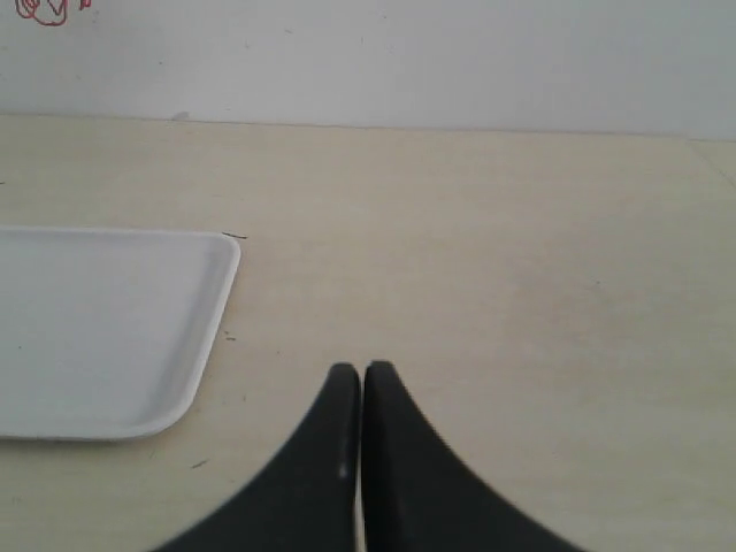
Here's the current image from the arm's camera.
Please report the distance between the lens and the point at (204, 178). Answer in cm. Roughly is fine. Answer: It's 56 cm away.
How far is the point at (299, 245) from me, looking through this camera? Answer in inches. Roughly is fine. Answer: Maybe 18 in.
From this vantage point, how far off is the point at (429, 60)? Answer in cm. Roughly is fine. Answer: Roughly 62 cm from the viewpoint.
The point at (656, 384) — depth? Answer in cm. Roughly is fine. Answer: 35 cm.
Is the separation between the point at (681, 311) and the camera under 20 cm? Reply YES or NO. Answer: NO
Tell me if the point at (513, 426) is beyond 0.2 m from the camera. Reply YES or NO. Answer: YES
